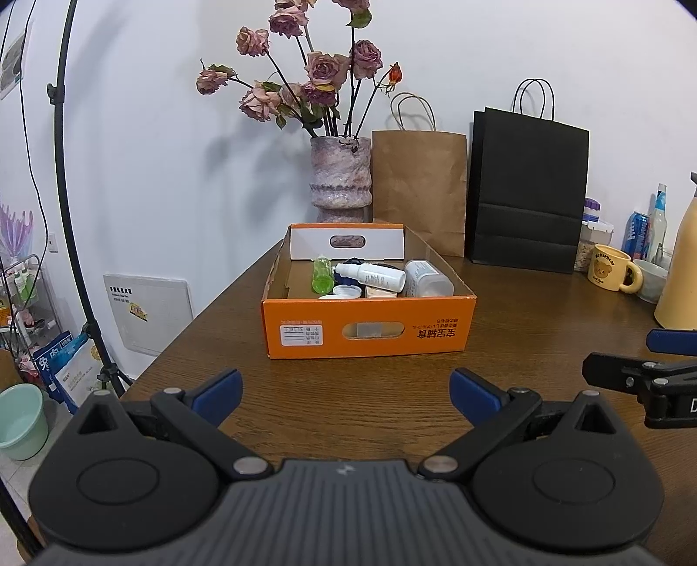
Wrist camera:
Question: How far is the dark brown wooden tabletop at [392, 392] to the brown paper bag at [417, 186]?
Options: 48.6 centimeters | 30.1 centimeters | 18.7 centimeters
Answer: 48.6 centimeters

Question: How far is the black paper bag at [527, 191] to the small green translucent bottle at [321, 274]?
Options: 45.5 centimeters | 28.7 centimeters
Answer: 45.5 centimeters

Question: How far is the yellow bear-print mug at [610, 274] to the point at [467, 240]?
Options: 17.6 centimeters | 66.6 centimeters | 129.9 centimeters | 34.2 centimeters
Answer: 34.2 centimeters

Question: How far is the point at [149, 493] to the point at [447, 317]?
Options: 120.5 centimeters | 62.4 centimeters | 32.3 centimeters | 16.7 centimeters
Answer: 32.3 centimeters

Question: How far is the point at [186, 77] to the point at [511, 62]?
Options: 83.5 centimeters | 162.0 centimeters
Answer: 83.5 centimeters

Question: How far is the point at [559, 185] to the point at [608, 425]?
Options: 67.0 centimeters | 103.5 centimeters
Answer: 67.0 centimeters

